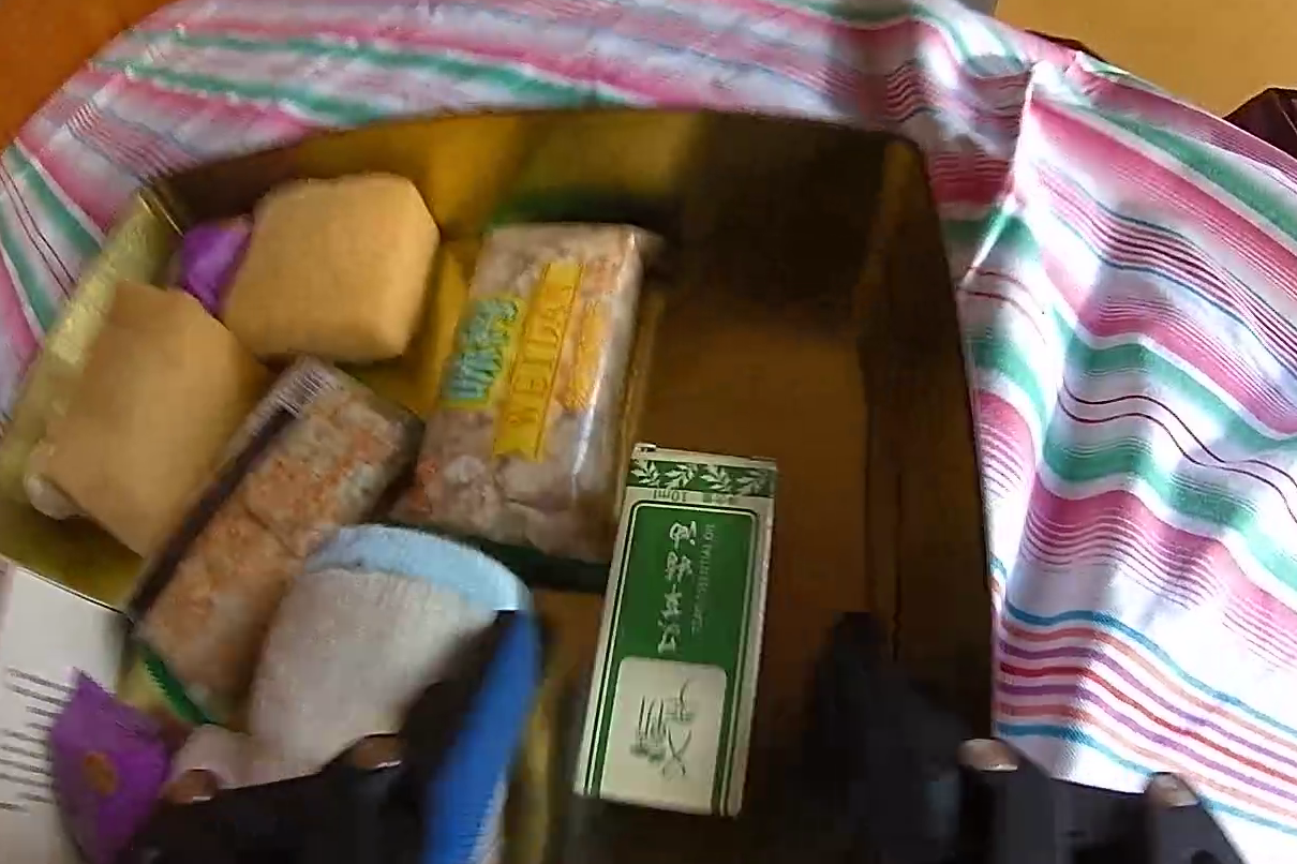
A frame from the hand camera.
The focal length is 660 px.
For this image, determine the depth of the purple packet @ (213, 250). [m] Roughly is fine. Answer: 0.17 meters
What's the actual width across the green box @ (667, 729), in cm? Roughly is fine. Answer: 3 centimeters
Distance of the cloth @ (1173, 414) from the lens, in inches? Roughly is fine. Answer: 6 inches
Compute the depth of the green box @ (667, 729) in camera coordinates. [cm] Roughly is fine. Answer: 11 centimeters
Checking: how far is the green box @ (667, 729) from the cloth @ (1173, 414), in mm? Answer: 177 millimeters
